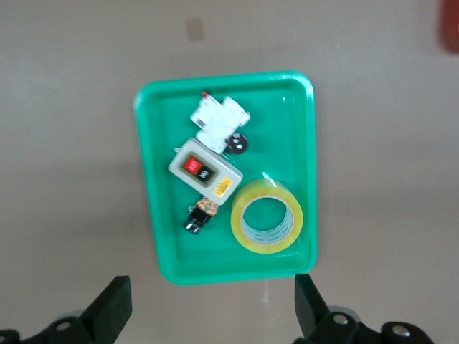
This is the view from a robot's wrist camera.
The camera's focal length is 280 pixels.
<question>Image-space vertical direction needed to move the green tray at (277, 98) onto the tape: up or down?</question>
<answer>down</answer>
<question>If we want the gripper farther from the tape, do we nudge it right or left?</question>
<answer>left</answer>
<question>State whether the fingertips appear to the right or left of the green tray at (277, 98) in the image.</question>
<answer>left</answer>
